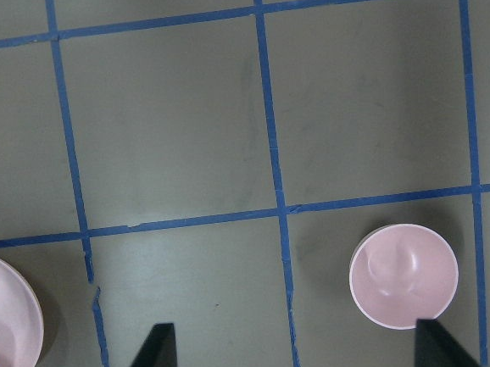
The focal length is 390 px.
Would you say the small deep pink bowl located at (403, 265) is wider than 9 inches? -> No
